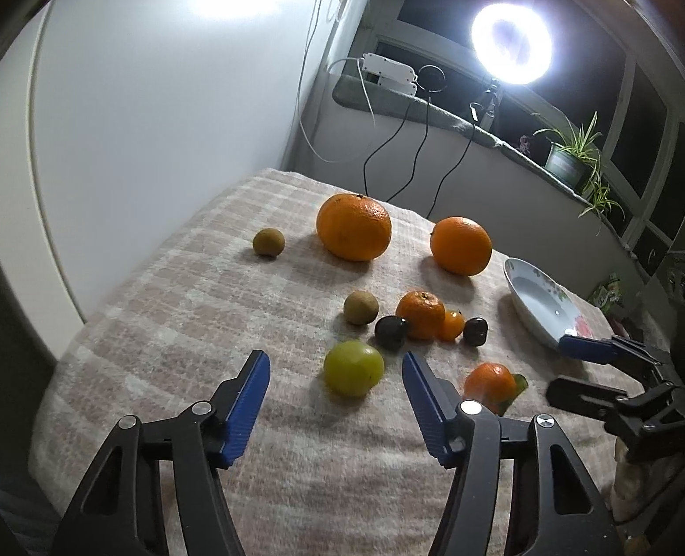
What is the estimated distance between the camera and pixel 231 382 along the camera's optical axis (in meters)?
0.086

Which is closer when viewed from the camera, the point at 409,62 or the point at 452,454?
the point at 452,454

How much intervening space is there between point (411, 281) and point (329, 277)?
0.089m

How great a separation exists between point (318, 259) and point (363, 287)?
5.0cm

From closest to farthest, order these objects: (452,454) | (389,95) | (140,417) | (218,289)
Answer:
1. (452,454)
2. (140,417)
3. (218,289)
4. (389,95)

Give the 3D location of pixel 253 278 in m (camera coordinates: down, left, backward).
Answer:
(0.000, 0.069, -0.202)

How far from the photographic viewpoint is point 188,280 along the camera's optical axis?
7.05 inches

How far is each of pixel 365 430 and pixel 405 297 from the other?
105mm

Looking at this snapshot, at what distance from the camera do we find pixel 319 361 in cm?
16.2

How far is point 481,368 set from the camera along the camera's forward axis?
15.9 cm

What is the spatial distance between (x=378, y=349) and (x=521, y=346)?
17.6 cm

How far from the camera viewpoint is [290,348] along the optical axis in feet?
0.536

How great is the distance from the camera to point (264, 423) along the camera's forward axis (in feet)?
0.395

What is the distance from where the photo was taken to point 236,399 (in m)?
0.077

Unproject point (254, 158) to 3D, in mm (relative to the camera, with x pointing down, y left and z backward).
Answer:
(-196, 141, -393)

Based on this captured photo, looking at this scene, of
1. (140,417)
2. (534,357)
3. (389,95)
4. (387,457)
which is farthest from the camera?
(389,95)

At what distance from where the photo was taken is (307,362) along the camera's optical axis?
0.159m

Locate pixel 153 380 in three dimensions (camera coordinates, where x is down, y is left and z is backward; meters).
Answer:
(0.056, 0.104, -0.114)

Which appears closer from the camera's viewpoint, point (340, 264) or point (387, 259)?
point (340, 264)

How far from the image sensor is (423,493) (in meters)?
0.107

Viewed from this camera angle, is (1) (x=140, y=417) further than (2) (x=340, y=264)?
No

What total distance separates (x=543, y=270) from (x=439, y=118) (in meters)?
0.602

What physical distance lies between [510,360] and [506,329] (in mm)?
49
